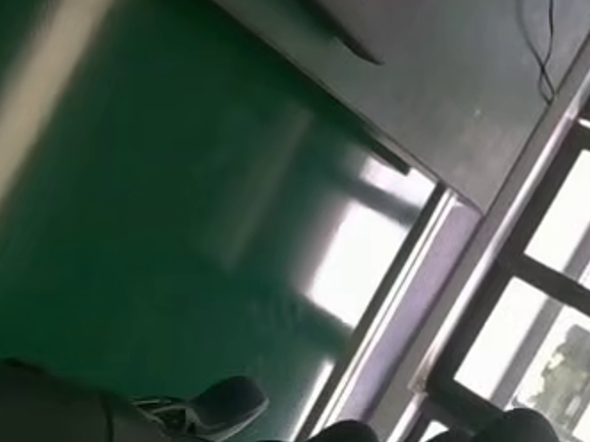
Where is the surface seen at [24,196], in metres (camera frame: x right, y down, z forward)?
(-0.129, -0.011, 0.378)

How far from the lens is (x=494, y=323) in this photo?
2.376 metres

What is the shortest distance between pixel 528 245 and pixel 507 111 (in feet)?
5.776

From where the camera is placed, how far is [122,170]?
41.7cm

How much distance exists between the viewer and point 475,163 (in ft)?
2.269

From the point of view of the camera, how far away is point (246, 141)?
0.482 meters

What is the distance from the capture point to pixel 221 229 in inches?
19.81

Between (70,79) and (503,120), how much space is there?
435 mm

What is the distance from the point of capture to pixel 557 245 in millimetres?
2301

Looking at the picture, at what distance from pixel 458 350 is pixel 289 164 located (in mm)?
2014

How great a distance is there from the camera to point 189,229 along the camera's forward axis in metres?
0.479

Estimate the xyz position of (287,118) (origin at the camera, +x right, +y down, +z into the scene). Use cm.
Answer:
(-0.3, -6.6, 50.0)

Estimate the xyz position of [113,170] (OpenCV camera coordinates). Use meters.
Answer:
(-0.094, -0.026, 0.412)

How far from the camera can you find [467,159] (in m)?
0.674

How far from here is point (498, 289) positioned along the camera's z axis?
237.3 centimetres

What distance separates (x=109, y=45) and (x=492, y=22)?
1.071 ft
